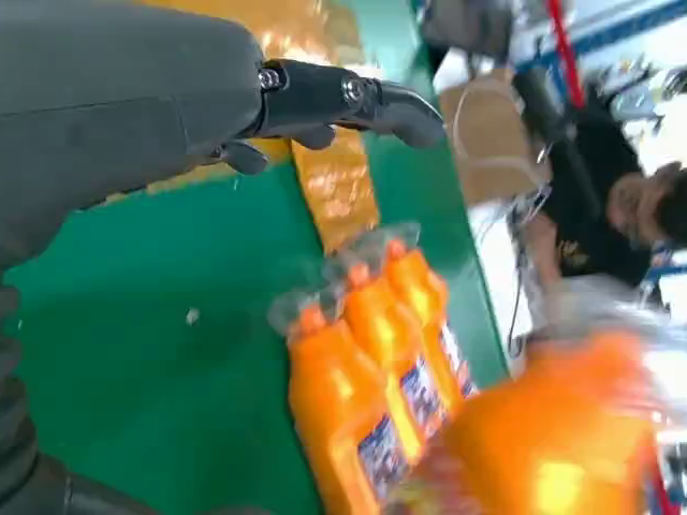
1. Estimate the camera's range to the point at <355, 458>.
32.9 cm
2. Range to the point at <378, 388>?
35.0 cm
3. camera to the point at <265, 306> longer than camera to the point at <543, 234>? True or false?
false
4. Figure out whether the point at <367, 452> or the point at <434, 408> is nearer the camera.
the point at <367, 452>
5. What is the distance between the camera and the point at <320, 328>?
35.0 cm
